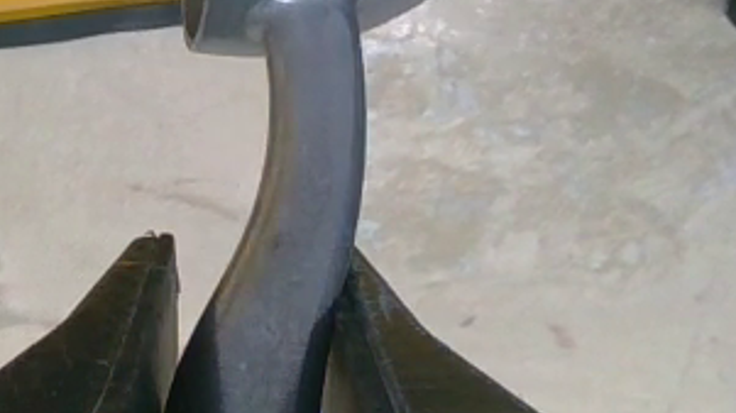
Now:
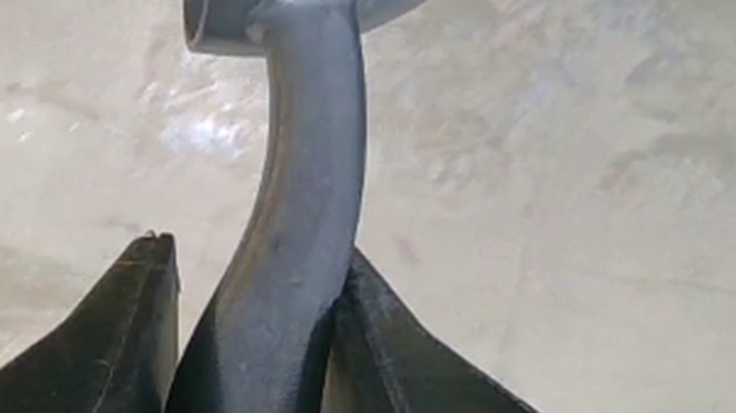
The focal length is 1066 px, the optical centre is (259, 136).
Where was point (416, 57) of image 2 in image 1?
[584, 147]
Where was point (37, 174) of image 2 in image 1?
hidden
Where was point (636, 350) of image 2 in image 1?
out of view
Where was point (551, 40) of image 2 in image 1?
out of view
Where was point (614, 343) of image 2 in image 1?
out of view
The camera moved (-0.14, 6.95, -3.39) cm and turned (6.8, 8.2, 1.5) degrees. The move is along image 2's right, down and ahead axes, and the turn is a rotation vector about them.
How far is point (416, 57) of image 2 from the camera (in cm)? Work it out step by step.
Same point in image 1: (584, 147)
Lens distortion: small
Corrected for the turn = (584, 147) rotated by (-6.8, -8.2, -1.5) degrees = (427, 266)
Disparity in y = 266 - 57 = 209 px
Pixels from centre = 266 - 136 = 130 px
Depth = (focal length * move down - pixels from centre * move ahead) / disparity = (1066 * 6.95 - 130 * (-3.39)) / 209 = (7408.7 - (-440.7)) / 209 = 7849.4 / 209 = 37.6 cm
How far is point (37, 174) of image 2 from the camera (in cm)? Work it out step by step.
Same point in image 1: hidden, so can't triangulate
Estimated depth: about 35.6 cm
